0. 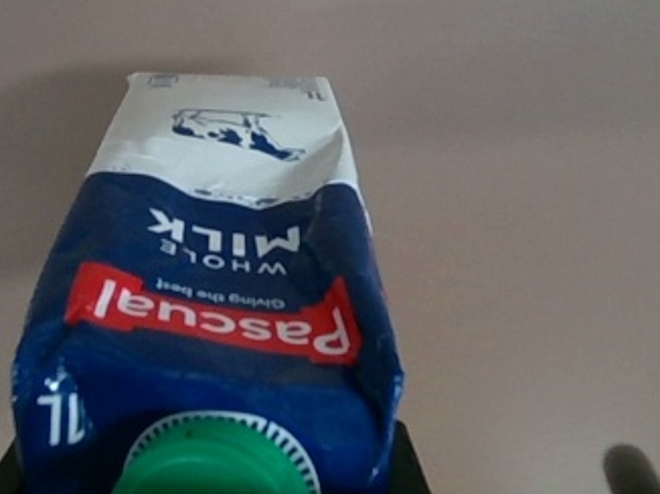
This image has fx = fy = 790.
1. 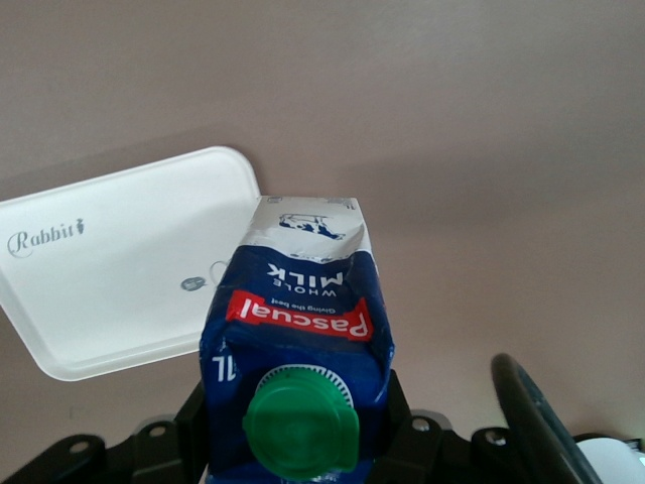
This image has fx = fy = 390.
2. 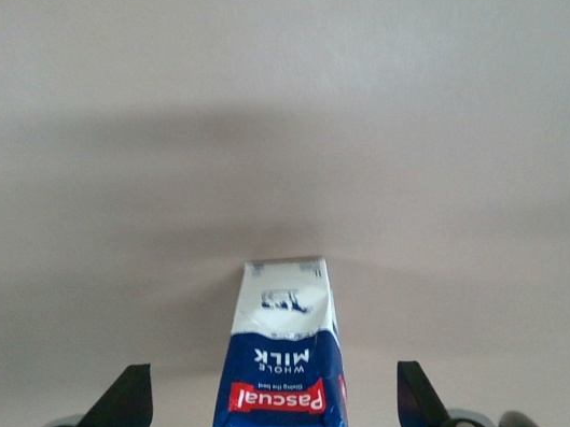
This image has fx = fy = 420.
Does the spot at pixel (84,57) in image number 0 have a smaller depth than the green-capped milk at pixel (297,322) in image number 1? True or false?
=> false
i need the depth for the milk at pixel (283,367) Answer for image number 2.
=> ~25.4 centimeters
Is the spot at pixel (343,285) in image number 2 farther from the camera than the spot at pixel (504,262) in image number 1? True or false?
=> false
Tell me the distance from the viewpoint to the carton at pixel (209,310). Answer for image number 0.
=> ~14.6 centimeters
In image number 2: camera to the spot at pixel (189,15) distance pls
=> ~32.7 centimeters
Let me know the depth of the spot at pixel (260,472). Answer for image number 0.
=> ~12.1 centimeters
